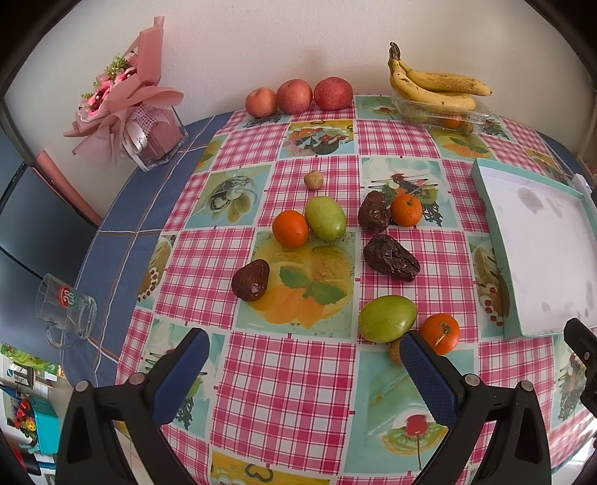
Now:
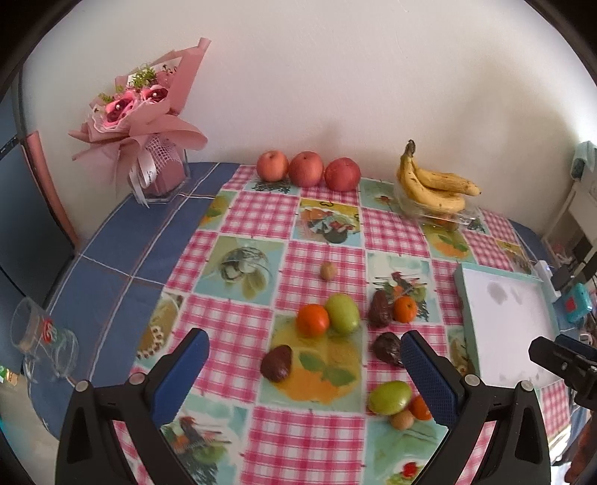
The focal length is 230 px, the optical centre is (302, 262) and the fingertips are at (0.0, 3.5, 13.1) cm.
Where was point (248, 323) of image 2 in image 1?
[231, 245]
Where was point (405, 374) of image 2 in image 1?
[410, 291]
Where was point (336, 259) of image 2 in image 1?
[325, 169]
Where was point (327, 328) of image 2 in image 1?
[306, 235]
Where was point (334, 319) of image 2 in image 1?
[314, 225]
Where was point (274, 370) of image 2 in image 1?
[246, 288]
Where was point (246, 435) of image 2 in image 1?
[221, 365]
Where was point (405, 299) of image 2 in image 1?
[404, 196]
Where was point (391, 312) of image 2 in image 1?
[388, 212]
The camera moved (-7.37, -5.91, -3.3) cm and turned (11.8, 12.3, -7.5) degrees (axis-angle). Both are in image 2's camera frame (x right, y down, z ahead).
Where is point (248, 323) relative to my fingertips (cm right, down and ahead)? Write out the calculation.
In image 1: (231, 245)
Lens distortion: small
With the camera's turn undone = (231, 245) rotated by (-11.8, -12.3, 7.5) degrees = (172, 280)
Shift in x = 172 - 248 = -76 px
Pixels from centre = 172 - 302 = -130 px
Depth = (focal length * move right - pixels from centre * move ahead) / shift = (230 * (-7.37) - (-130) * (-3.3)) / (-76) = (-1695.1 - 429) / (-76) = -2124.1 / (-76) = 27.9 cm
Right of the camera ~ -6.8 cm
Down from the camera ~ 7.7 cm
Offset = (right, down, depth) - fingertips = (-6.8, 7.7, 27.9) - (0.0, 3.5, 13.1) = (-6.8, 4.2, 14.8) cm
Would closing now pinch that exact spot? no
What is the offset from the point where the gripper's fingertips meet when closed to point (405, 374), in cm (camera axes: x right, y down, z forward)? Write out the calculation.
In image 1: (410, 291)
Lens distortion: too large to triangulate
Depth ~ 24.0 cm
Right of the camera ~ 12.7 cm
Down from the camera ~ 13.9 cm
Offset = (right, down, depth) - fingertips = (12.7, 13.9, 24.0) - (0.0, 3.5, 13.1) = (12.7, 10.4, 10.9) cm
Would closing now pinch that exact spot? no
